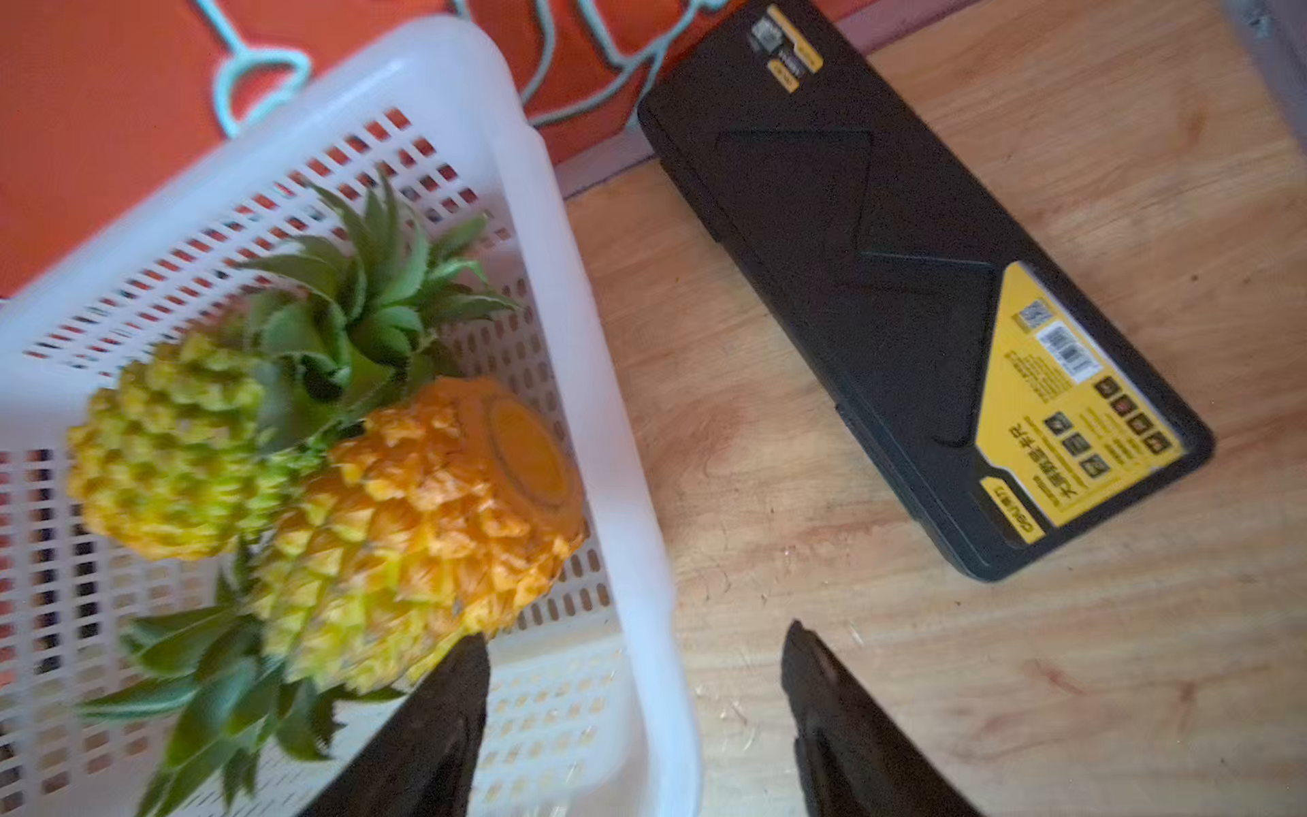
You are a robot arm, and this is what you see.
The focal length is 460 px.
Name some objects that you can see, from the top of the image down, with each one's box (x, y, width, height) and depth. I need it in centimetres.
- black plastic case: [639, 0, 575, 581], 18.7 cm
- yellow pineapple: [68, 174, 447, 386], 19.5 cm
- yellow pineapple: [82, 378, 505, 437], 15.4 cm

